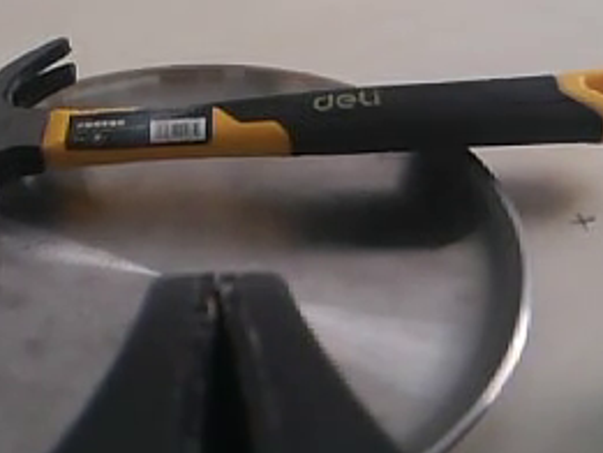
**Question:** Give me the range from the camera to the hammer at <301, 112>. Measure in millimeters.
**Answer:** Estimated at 454 millimeters.

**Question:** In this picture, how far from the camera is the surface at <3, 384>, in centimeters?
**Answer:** Estimated at 38.5 centimeters.

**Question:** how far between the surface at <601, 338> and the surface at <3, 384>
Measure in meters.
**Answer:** Somewhere around 0.199 meters.

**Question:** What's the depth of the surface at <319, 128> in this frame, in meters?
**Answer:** Close to 0.450 meters.

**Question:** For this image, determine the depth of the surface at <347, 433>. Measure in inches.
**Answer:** Around 3.5 inches.

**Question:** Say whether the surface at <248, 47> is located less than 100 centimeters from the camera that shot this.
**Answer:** Yes.

